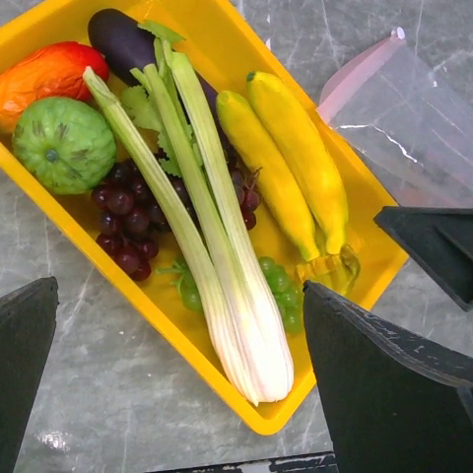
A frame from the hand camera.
Q1. In photo terms, if a rope tied to the dark eggplant is pulled rightwards, does the dark eggplant move away from the centre or toward the centre?
A1. toward the centre

Q2. Trimming the image upward from its lower edge, which of the round green fruit at 64,143 or the dark eggplant is the first to be trimmed off?
A2. the round green fruit

